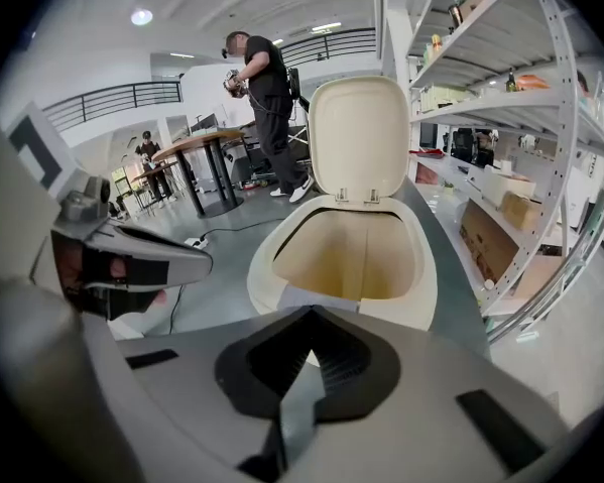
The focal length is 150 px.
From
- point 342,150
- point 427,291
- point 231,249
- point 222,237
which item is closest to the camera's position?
point 427,291

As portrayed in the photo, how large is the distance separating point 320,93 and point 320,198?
21.6 centimetres

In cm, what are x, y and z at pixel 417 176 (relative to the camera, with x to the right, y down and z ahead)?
(158.5, -86.6, 165.4)

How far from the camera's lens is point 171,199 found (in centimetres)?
278.0

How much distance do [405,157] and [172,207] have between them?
3.34 metres

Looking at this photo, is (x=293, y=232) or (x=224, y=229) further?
(x=224, y=229)

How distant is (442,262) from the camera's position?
1.829ft

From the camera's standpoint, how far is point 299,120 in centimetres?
248.5

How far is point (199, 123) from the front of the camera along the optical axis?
2.90m

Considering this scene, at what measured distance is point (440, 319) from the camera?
38.9 cm

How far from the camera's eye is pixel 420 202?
1018 mm

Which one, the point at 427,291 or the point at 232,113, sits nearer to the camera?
the point at 427,291

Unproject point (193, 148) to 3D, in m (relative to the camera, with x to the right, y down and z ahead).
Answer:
(-1.163, -0.956, 1.251)

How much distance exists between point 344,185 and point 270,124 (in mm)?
1089

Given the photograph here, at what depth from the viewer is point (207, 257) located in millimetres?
127

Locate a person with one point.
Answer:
(266, 89)

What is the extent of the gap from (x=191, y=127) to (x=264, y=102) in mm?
4246

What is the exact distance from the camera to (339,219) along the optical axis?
336 mm
